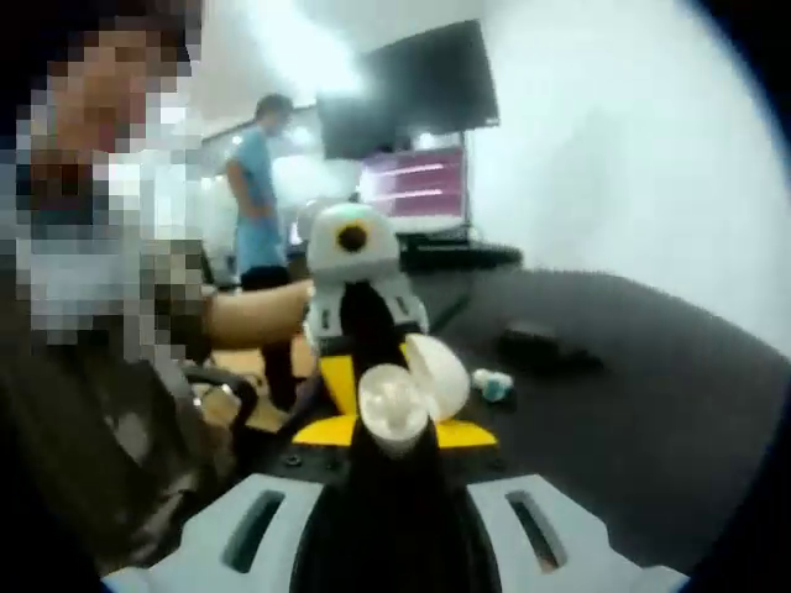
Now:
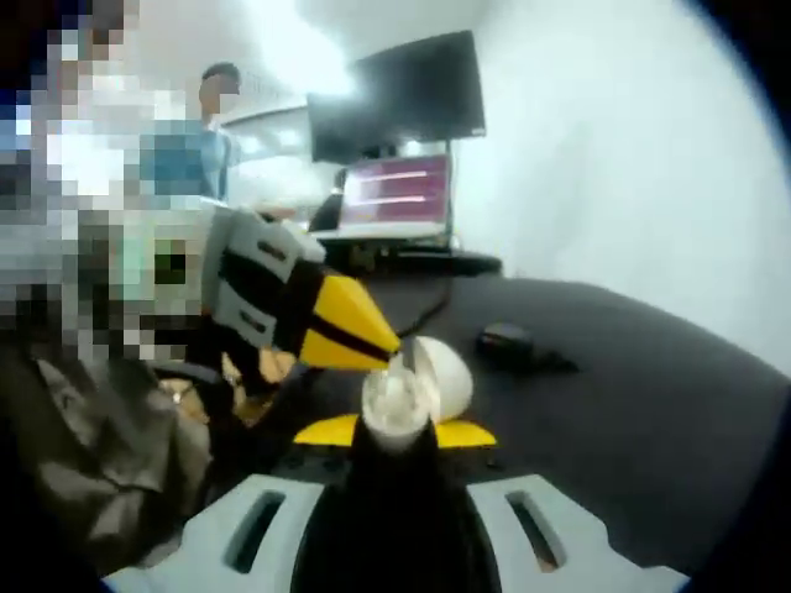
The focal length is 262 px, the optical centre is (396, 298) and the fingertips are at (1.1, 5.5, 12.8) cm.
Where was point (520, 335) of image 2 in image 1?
[544, 331]
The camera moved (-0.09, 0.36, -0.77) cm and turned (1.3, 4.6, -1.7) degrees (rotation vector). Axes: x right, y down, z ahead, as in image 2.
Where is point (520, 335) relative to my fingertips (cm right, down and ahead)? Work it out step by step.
In image 1: (544, 331)
Lens distortion: too large to triangulate
Estimated depth ≈ 22.3 cm
Right of the camera ≈ 11.6 cm
Down from the camera ≈ 3.5 cm
Offset = (right, down, depth) - fingertips = (11.6, 3.5, 22.3) - (1.1, 5.5, 12.8) = (10.5, -2.0, 9.5) cm
Would closing now pinch that exact spot? no
